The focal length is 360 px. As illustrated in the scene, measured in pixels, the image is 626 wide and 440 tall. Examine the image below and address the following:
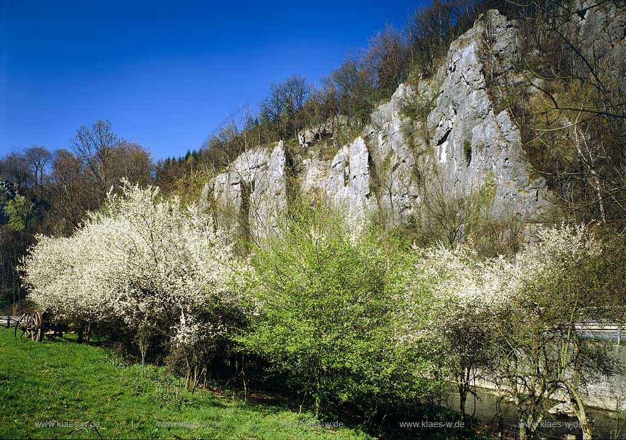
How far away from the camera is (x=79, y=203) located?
2959cm

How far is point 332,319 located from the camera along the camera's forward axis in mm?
10297

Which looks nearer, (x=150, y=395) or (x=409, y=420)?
(x=150, y=395)

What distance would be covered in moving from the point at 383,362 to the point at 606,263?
7.48m

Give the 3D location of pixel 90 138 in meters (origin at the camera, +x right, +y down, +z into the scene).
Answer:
(-19.43, -7.14, 31.33)

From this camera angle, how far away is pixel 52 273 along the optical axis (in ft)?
61.9

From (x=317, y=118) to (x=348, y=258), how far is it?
47732mm

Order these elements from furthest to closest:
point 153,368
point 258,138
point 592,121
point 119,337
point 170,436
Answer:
1. point 258,138
2. point 119,337
3. point 153,368
4. point 592,121
5. point 170,436

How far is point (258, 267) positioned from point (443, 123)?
103 ft

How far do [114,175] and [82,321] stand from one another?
1925 cm

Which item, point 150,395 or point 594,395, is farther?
point 594,395

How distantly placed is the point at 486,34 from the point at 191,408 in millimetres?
43353

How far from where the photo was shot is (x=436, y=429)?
12.8 meters

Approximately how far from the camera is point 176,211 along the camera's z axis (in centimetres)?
1702

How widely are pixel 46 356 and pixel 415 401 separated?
1331 centimetres

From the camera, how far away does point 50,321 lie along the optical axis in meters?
16.5

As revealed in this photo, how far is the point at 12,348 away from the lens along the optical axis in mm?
12578

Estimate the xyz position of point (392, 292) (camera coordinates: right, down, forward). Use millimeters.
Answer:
(2404, 2183, 10797)

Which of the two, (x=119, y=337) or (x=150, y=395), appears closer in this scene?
(x=150, y=395)

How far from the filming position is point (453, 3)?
4866 cm

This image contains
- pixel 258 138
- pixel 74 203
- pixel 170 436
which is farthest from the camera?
pixel 258 138

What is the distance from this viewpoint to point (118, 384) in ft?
34.7

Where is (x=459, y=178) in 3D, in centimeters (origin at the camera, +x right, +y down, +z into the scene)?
(1360, -383, 3328)
